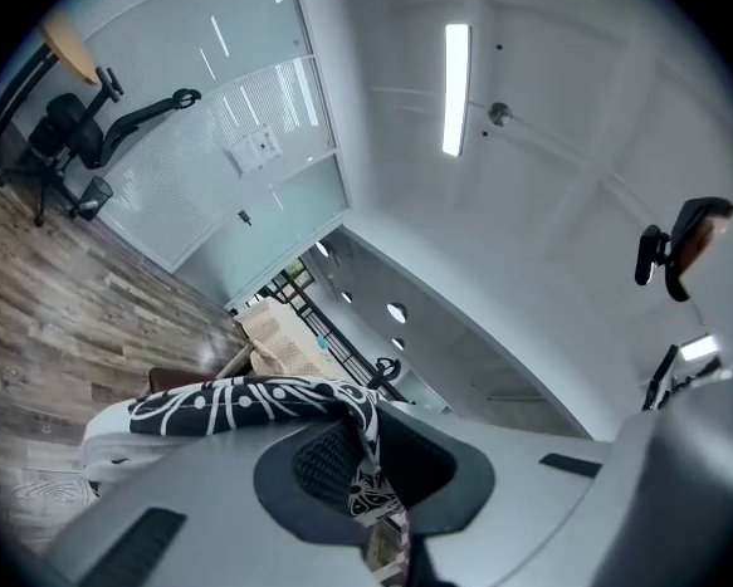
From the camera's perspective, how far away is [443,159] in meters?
2.280

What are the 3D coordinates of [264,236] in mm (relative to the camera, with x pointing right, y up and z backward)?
(-1323, 753, -2274)

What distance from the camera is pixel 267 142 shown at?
1535mm

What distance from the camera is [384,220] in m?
3.005

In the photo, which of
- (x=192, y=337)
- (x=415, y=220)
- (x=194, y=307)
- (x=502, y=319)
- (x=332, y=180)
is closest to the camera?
(x=192, y=337)

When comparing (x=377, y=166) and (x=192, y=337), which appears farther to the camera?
(x=377, y=166)

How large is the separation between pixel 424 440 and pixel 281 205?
2634mm

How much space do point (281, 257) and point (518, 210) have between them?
3.298 metres

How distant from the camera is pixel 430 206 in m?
2.808

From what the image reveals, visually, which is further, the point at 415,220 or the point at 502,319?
the point at 415,220

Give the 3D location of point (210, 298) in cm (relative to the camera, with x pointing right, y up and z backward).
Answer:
(-206.7, -4.0, -211.0)

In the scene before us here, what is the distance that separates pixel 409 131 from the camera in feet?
7.015

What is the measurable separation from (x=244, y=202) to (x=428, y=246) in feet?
7.836

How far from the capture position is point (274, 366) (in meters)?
0.737

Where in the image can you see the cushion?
[236, 404]

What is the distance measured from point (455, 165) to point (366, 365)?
284.5cm

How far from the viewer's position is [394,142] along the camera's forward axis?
2.367 meters

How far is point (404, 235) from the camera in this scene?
2.778m
